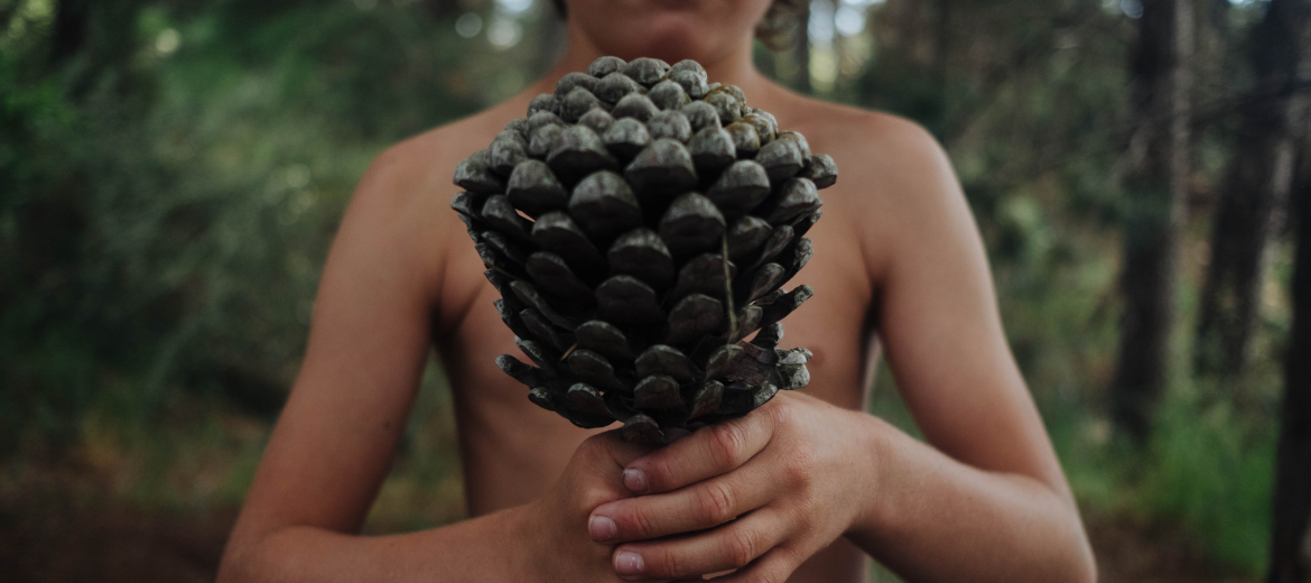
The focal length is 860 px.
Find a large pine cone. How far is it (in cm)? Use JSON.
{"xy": [645, 246], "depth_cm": 31.3}
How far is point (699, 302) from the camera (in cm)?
32.4
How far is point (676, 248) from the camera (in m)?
0.323
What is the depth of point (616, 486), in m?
0.383
